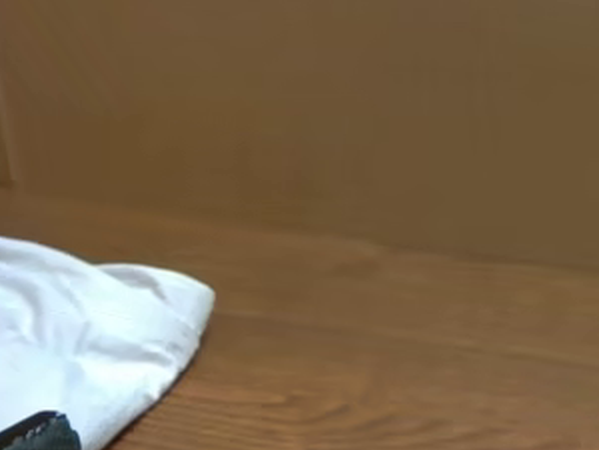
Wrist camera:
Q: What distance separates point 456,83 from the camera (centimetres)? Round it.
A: 55 cm or so.
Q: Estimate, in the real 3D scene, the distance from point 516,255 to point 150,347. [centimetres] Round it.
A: 35 cm or so.
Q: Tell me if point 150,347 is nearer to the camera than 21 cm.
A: nope
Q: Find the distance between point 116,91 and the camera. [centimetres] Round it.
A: 63 cm.
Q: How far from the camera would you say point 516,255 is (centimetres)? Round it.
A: About 60 cm.
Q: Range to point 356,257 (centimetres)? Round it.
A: Estimated at 61 cm.
